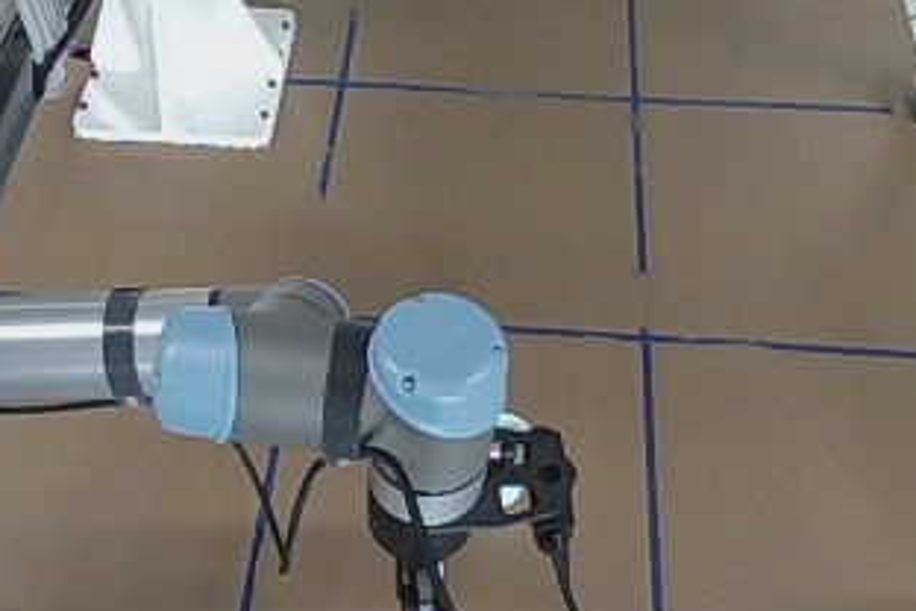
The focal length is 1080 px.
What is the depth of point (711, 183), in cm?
138.4
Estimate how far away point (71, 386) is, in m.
0.723
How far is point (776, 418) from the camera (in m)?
1.180
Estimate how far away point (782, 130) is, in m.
1.437
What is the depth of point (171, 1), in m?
1.311
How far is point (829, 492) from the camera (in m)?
1.128
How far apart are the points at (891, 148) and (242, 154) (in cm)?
84.3
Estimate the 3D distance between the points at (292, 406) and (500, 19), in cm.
112.0
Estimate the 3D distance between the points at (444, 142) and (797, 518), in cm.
65.0
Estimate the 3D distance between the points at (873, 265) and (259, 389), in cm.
95.6
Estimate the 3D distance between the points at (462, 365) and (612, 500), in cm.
58.9
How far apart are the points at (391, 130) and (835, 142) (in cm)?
58.6
